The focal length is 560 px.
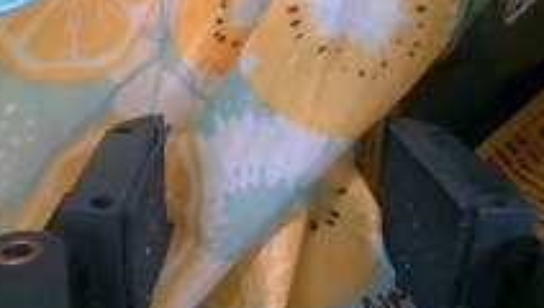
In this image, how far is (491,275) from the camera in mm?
77

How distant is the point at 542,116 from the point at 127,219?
62mm

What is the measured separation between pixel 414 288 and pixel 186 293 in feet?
0.123

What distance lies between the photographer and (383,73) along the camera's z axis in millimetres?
88

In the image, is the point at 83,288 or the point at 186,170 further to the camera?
the point at 186,170

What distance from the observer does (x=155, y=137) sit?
0.093 metres

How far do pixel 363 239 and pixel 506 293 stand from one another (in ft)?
0.092

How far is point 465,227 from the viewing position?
77 mm

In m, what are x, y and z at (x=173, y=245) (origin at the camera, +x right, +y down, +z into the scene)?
(-0.017, 0.016, 0.097)

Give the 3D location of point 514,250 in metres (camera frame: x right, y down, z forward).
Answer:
(0.033, 0.013, 0.077)

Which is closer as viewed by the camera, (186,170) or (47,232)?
(47,232)

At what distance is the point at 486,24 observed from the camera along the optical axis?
8.3cm

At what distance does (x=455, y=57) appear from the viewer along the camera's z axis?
9.2 cm

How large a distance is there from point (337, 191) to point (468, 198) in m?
0.026

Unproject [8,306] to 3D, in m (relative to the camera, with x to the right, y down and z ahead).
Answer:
(-0.029, 0.017, 0.059)

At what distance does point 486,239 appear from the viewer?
7.6 cm

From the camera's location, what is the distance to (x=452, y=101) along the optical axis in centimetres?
9.6

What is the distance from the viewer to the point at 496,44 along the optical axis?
90 millimetres

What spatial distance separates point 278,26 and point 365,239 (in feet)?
0.131
